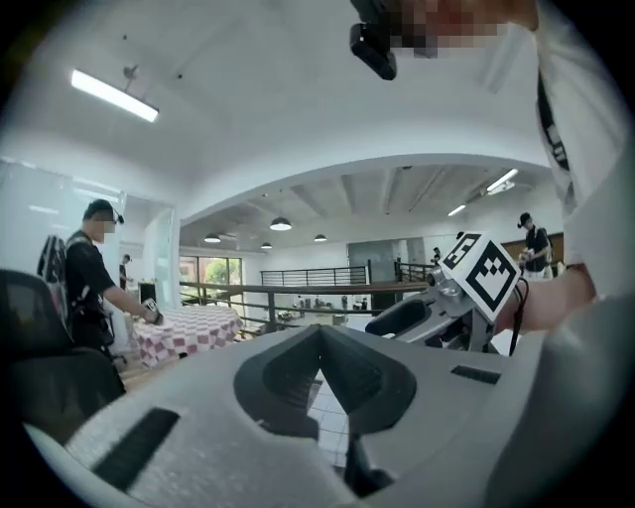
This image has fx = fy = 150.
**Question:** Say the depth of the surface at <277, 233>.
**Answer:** 7.58 meters

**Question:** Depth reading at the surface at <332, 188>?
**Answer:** 4.57 meters

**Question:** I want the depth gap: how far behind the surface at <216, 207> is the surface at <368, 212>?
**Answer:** 4.62 meters

